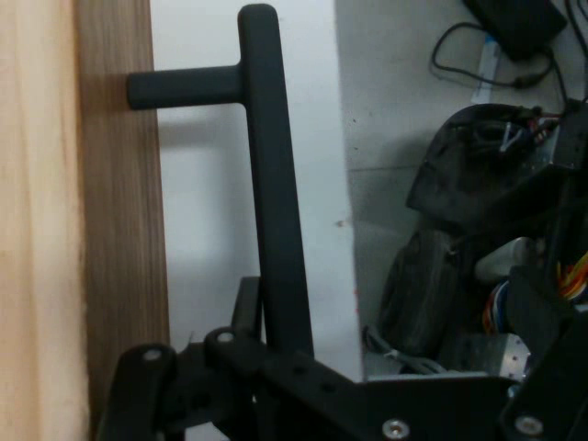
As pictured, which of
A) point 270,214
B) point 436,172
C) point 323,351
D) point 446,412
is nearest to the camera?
point 446,412

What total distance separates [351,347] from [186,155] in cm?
11.5

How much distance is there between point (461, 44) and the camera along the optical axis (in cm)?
88.9

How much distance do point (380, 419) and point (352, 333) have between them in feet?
0.49

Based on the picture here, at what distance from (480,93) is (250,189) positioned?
2.339 feet

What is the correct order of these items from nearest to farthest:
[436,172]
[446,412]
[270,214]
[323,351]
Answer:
[446,412] → [270,214] → [323,351] → [436,172]

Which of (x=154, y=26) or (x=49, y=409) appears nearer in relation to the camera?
(x=49, y=409)

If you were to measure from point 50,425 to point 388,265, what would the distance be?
2.390 feet

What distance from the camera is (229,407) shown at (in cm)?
13.0

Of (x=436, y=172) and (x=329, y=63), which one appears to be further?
(x=436, y=172)

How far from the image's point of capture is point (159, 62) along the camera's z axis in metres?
0.27

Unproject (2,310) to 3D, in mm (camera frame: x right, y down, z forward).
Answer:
(-56, 17, 107)

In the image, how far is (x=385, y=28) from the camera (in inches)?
35.05

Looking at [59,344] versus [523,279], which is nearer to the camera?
[59,344]

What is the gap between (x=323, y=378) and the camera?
4.35 inches

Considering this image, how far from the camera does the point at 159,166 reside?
0.833 feet

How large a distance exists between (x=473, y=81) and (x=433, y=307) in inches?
15.04

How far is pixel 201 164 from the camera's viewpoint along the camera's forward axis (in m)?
0.26

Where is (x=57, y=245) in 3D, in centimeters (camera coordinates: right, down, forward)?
(-4.7, 0.5, 11.1)

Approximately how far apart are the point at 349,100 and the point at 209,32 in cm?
61.0

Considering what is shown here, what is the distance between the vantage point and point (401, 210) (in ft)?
2.72

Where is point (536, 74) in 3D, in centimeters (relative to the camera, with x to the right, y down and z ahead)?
(37.9, -22.8, 88.2)

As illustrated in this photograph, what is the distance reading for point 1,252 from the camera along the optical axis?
107 millimetres
